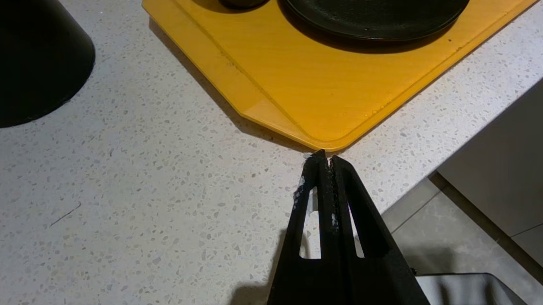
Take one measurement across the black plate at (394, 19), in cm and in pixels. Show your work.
True span ≈ 15.5 cm
Edge pixels: (301, 19), (455, 19)
Span in pixels = 455 - 301 = 154 px
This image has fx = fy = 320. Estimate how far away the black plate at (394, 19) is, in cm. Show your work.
Depth = focal length · true span / span in pixels = 320 · 15.5 / 154 = 32.2 cm
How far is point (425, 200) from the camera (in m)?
1.17
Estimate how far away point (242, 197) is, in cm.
25.6
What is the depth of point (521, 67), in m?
0.31
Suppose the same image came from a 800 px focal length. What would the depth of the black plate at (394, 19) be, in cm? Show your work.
Depth = focal length · true span / span in pixels = 800 · 15.5 / 154 = 80.5 cm
